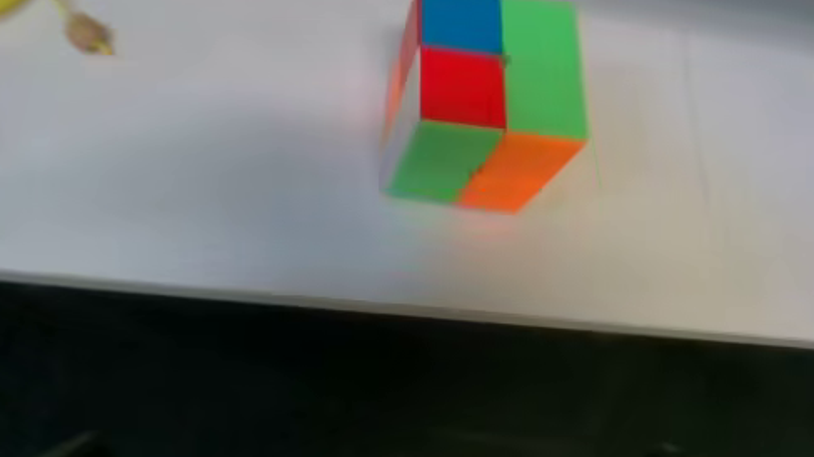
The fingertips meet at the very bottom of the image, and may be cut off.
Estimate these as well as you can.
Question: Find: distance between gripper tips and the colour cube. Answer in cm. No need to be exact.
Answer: about 9 cm

